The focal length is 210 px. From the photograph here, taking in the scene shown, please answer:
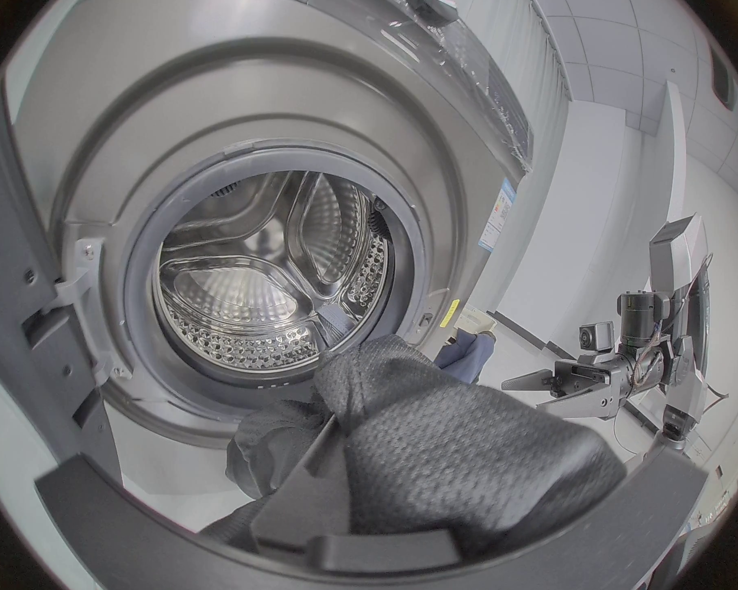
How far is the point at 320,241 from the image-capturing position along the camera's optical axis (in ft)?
1.612

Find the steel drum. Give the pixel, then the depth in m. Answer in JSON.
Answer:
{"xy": [254, 284], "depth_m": 0.441}

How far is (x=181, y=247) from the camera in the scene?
1.040 feet

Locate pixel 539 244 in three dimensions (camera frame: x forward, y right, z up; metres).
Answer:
(1.802, 1.781, 0.515)

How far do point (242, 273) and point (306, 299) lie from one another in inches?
6.84

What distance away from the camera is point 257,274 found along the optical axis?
434mm

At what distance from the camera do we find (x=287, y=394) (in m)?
0.290

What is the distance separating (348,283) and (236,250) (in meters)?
0.290

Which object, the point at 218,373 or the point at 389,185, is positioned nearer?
the point at 389,185

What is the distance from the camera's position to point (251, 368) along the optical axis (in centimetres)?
29.1

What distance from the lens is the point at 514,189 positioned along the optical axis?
10.94 inches

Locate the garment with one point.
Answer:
[449, 448]

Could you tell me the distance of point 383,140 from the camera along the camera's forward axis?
6.05 inches

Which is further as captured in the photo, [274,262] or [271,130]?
[274,262]

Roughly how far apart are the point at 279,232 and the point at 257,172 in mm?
316

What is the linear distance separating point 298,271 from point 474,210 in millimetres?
392

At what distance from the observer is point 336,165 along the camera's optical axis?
0.459ft

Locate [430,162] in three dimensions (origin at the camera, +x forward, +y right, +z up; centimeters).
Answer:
(18.5, 6.2, 13.4)
